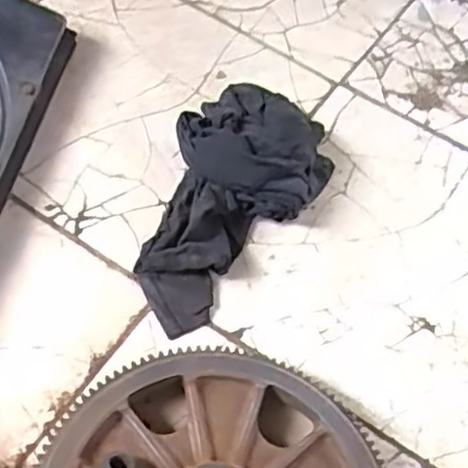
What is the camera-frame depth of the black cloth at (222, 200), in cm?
79.8
